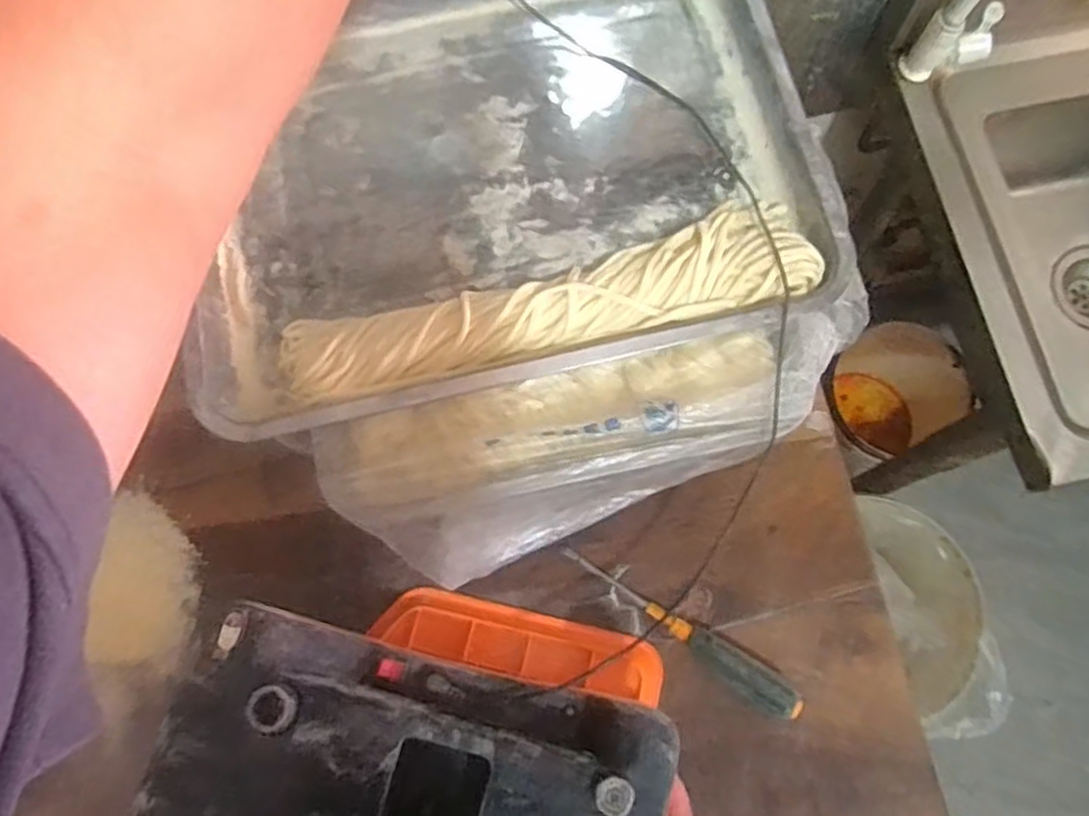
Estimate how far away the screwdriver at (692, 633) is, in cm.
52.0
